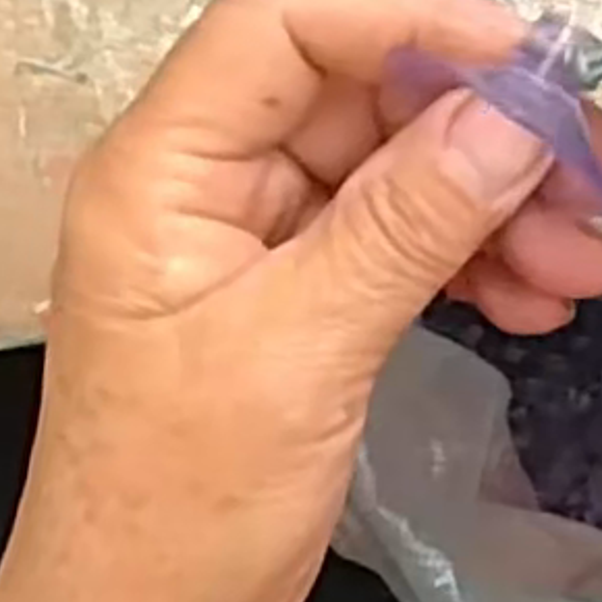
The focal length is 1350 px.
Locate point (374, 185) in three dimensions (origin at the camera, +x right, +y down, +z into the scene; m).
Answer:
(0.011, -0.017, 0.202)

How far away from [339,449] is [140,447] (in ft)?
0.098

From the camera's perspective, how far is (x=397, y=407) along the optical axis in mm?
521

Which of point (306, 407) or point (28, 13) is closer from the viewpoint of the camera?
point (306, 407)

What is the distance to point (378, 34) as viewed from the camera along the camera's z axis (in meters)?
0.193

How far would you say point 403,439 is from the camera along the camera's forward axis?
518 millimetres

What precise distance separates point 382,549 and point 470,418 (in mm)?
98

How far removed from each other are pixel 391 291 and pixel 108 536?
0.182 ft

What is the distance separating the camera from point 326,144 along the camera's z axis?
0.217m

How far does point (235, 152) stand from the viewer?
0.658ft

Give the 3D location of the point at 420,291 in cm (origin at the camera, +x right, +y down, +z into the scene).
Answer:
(1.8, -0.1, 20.0)

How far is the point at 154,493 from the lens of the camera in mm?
197

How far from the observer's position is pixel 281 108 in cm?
19.9

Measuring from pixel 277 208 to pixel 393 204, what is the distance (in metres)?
0.024

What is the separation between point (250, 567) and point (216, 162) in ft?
0.200

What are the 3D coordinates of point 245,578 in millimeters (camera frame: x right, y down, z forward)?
(-8, 42, 204)

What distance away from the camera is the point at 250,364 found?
195mm

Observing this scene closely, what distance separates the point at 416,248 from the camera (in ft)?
0.652

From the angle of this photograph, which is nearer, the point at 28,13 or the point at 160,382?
the point at 160,382
